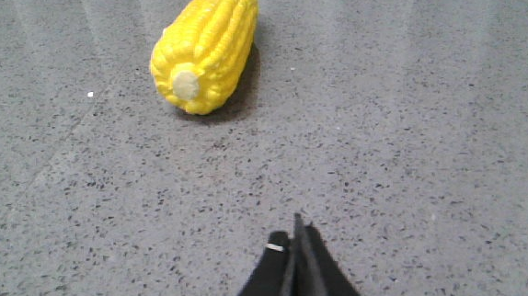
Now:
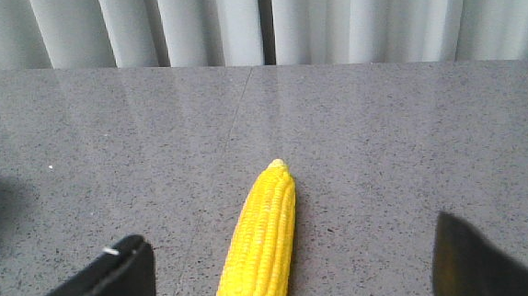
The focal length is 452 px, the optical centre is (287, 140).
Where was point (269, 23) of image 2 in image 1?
out of view
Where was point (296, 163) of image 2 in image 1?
[262, 4]
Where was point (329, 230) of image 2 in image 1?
[297, 48]
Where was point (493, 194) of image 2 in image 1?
[485, 24]
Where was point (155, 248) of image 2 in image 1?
[85, 59]
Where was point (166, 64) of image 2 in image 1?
out of view
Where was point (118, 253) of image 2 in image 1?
on the gripper
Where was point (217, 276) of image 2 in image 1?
hidden
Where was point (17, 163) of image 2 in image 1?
out of view
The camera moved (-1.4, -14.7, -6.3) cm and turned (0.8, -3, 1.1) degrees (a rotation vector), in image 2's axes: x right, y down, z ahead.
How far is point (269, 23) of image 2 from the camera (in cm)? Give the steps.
In image 1: out of view, so can't triangulate
Depth by eye ≈ 70.1 cm
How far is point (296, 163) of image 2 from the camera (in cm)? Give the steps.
In image 1: (262, 4)
Lens distortion: small
With the camera's turn undone = (262, 4) rotated by (-0.8, 3, -1.1) degrees = (283, 11)
Parallax in y = 11 - 163 = -152 px
Pixels from centre = 11 - 140 = -129 px
Depth = (focal length * move down - pixels from centre * move ahead) / parallax = (452 * (-14.7) - (-129) * (-6.3)) / (-152) = (-6644.4 - 812.7) / (-152) = -7457.1 / (-152) = 49.1 cm
